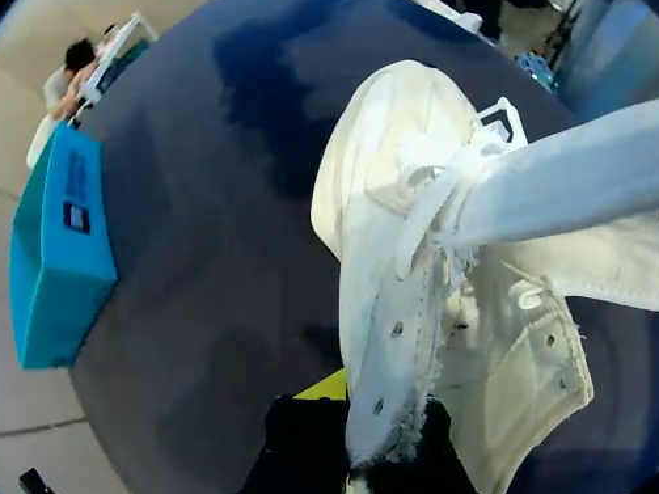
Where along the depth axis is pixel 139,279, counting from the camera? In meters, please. The camera is 0.316 m from pixel 139,279.
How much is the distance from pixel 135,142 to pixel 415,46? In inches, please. The distance is about 19.1 in.
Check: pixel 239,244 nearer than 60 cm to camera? yes
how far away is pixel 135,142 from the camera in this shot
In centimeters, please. About 38.8 cm from the camera.
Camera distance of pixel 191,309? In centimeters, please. About 28.5 cm.
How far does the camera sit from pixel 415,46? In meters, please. Close to 0.299 m.
